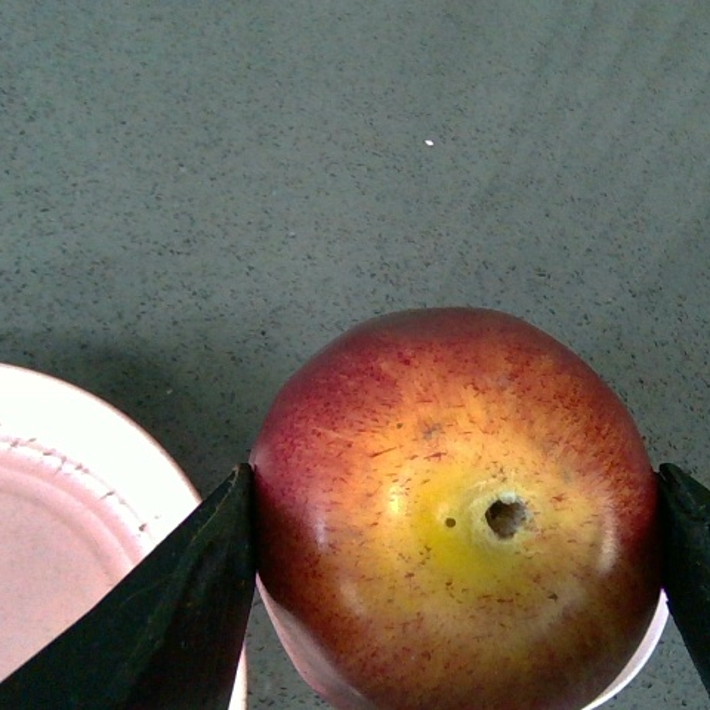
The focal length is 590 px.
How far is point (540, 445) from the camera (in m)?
0.088
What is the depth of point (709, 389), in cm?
29.2
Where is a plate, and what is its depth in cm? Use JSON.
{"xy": [12, 518], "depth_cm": 20.3}
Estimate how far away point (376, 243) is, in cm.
30.2
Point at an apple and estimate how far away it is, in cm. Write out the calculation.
Pixel: (456, 505)
Endpoints: (256, 522), (655, 501)
Span in pixels = √((655 − 256)² + (522 − 501)²) = 400 px
True span ≈ 6.1 cm
Distance = focal length × true span ÷ span in pixels = 590 × 6.1 ÷ 400 = 9.0 cm
